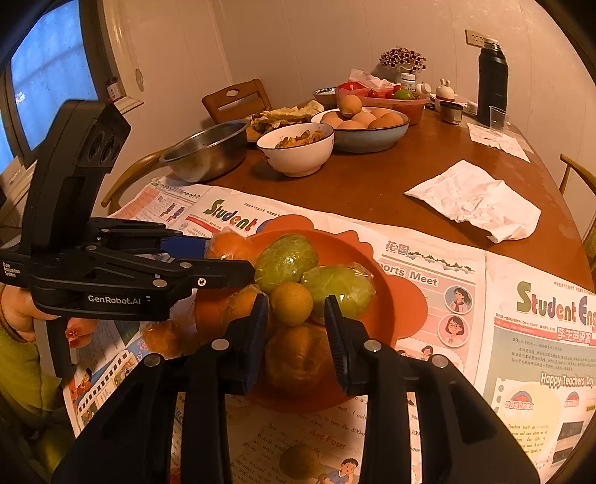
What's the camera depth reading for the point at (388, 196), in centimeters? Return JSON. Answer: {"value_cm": 26}
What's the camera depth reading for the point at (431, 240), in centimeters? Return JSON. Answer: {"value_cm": 19}
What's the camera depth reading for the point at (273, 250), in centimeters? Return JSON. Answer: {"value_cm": 17}
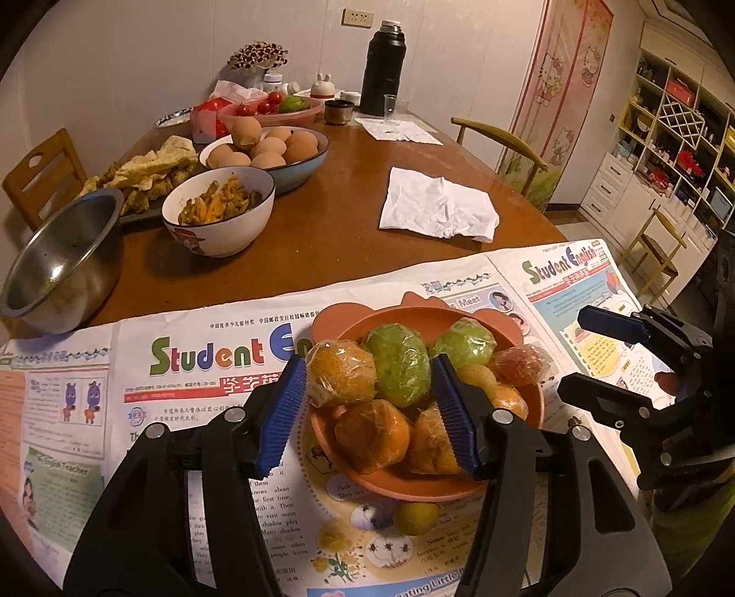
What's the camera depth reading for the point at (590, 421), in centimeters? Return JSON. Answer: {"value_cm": 17}
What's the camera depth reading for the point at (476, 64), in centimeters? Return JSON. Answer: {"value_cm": 94}
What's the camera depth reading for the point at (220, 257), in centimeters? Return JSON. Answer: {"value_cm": 24}
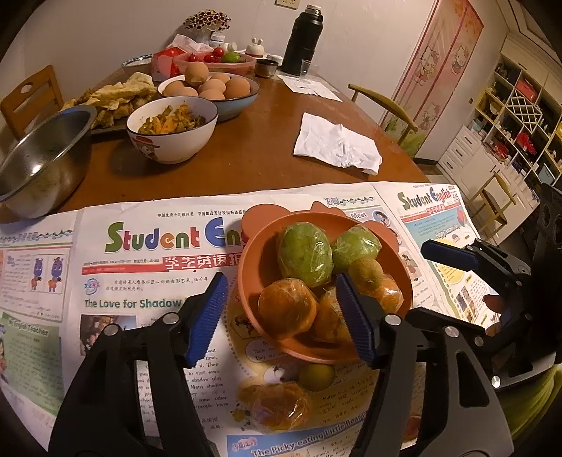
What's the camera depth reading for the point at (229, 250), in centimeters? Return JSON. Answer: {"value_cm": 18}
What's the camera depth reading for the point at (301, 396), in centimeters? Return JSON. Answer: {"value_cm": 10}
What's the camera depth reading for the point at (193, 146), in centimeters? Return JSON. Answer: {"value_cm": 22}
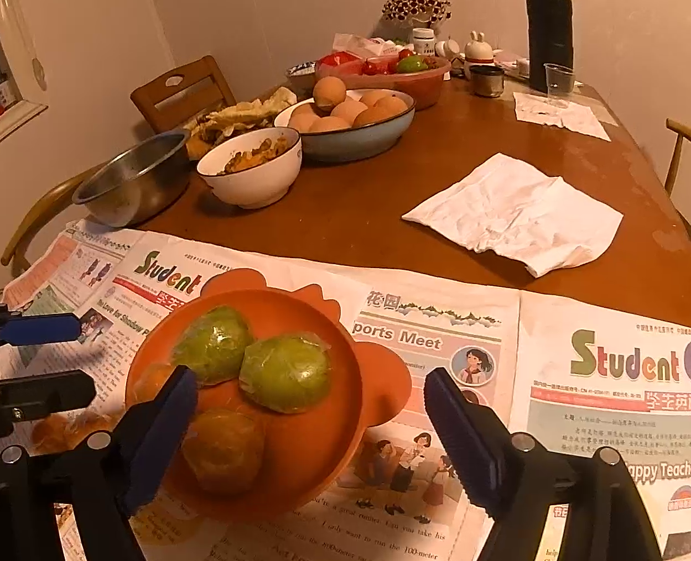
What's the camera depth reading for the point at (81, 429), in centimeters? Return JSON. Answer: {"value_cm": 15}
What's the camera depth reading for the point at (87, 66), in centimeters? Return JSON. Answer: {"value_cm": 74}
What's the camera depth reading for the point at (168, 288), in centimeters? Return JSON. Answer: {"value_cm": 27}
